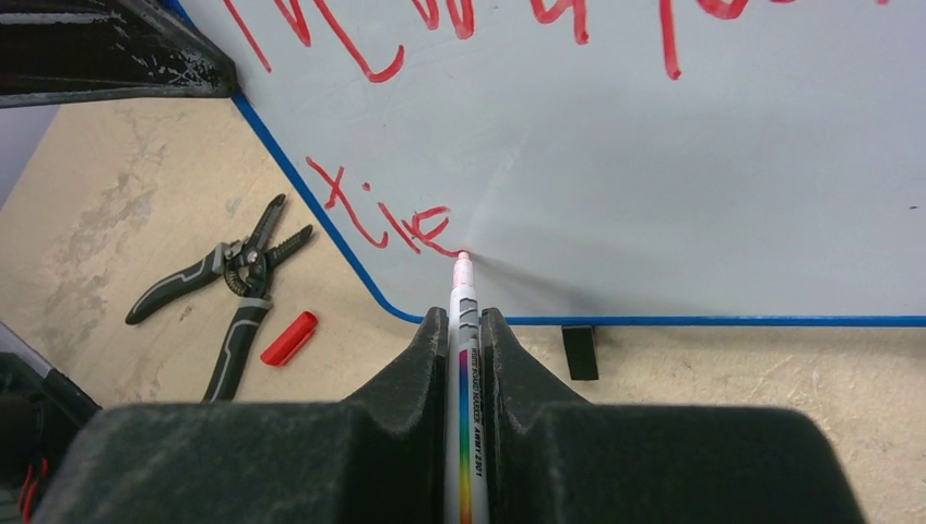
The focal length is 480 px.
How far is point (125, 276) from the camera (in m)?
0.392
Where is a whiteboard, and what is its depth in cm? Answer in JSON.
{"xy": [661, 150], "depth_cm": 14.5}
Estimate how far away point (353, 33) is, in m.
0.140
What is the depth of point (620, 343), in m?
0.231
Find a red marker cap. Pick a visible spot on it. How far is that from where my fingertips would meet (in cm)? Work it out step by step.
Where the fingertips would meet: pixel (465, 352), depth ≈ 14.8 cm
Red marker cap: pixel (291, 341), depth ≈ 29.7 cm
Forward = object depth - fingertip depth = 29.7 - 14.8 = 14.9 cm
Right of the fingertips ≈ -11.2 cm
Down from the fingertips ≈ 1.9 cm
Distance = √(forward² + right² + down²) = √(14.9² + (-11.2)² + 1.9²) = 18.7 cm
